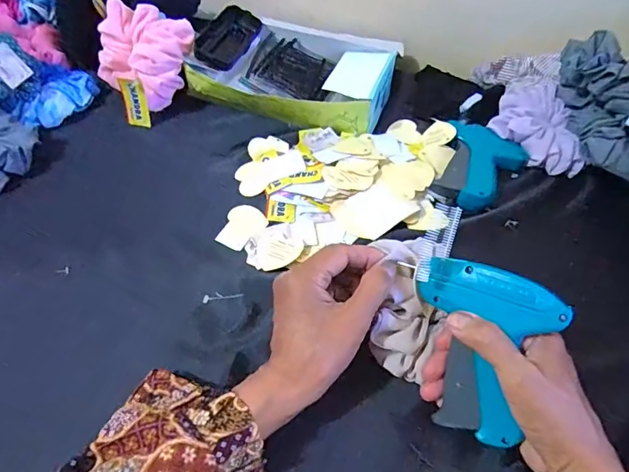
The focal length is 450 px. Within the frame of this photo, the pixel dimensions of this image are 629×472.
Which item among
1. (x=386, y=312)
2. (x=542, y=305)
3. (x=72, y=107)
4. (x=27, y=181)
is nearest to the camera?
(x=542, y=305)

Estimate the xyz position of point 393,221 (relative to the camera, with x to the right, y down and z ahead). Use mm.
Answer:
(79, -15, 455)

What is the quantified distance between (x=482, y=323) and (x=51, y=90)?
0.533m

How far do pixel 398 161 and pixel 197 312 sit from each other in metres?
0.273

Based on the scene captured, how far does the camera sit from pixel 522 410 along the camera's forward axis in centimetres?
28.4

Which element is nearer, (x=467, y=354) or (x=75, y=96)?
(x=467, y=354)

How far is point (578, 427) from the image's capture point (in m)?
0.274

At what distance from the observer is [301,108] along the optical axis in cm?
53.4

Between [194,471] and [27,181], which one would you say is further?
[27,181]

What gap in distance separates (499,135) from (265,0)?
1.695 ft

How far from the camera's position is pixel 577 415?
27.8cm

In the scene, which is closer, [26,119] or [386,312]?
[386,312]

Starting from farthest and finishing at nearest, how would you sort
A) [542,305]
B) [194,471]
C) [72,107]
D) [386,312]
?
[72,107]
[386,312]
[542,305]
[194,471]

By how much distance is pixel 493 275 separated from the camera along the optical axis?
1.048 ft

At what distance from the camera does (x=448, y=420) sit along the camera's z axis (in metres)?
0.334

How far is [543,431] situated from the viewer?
279 millimetres

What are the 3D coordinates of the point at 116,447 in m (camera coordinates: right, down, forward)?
(-0.124, 0.133, 0.287)

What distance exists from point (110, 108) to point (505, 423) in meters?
0.549

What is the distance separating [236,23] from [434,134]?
29.8 centimetres

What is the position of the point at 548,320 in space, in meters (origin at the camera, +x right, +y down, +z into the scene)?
(0.155, 0.056, 0.301)

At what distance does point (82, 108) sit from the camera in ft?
1.835

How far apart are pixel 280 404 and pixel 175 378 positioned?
0.089 meters

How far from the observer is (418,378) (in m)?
0.350
